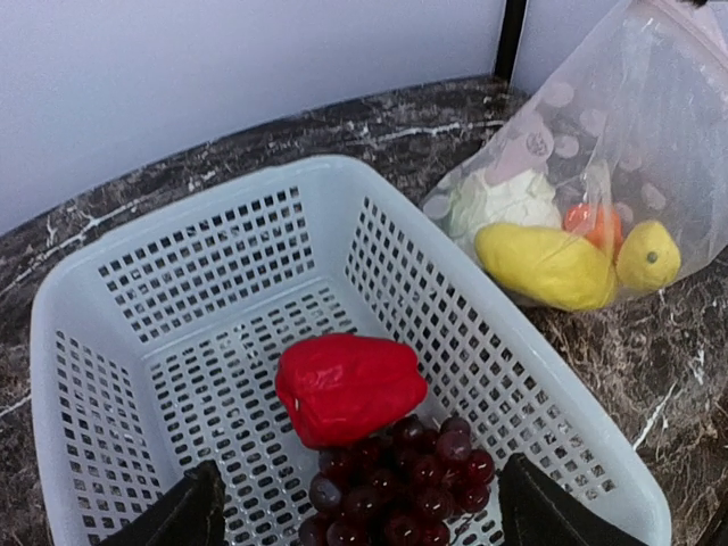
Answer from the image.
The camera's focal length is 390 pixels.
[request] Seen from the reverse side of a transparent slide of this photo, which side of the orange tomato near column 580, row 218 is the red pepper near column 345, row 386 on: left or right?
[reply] right
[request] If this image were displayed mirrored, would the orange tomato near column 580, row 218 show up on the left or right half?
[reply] left
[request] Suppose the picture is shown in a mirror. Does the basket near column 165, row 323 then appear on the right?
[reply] yes
